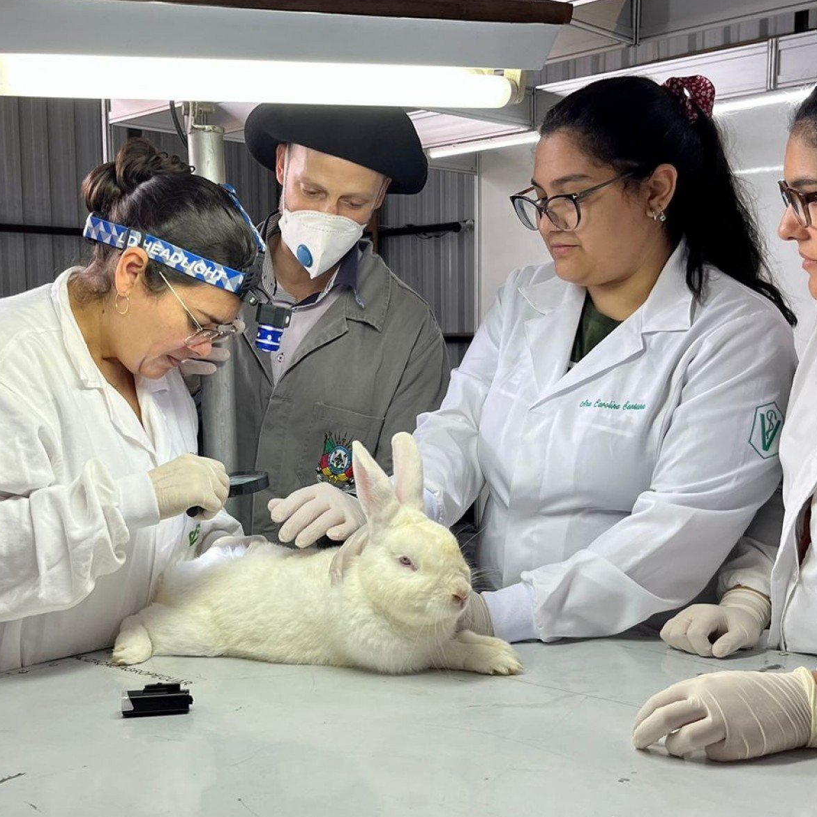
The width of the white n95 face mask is 0.12 m.
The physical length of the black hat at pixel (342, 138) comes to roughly 0.30 m.
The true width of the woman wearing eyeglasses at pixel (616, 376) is 0.46 m.
